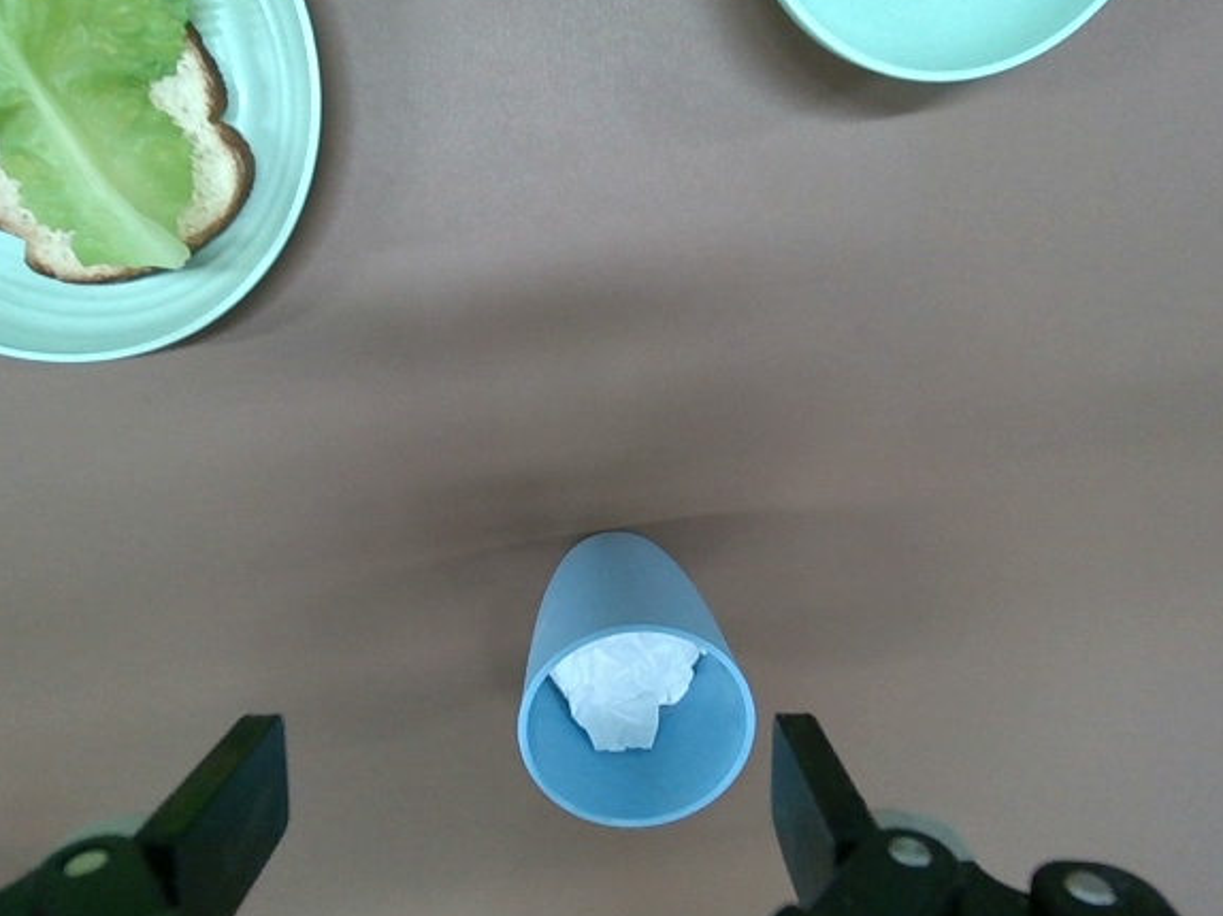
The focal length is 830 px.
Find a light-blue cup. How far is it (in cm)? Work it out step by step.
Pixel: (616, 582)
Endpoints: (559, 569), (683, 817)
Size in the image = √((683 − 559)² + (817 − 569)²) = 277 px
Real size ≈ 10.0 cm
Depth = focal length × real size ÷ size in the image = 830 × 10.0 ÷ 277 = 30.0 cm
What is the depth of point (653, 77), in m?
0.312
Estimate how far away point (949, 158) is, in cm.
32.5
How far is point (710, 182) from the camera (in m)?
0.324
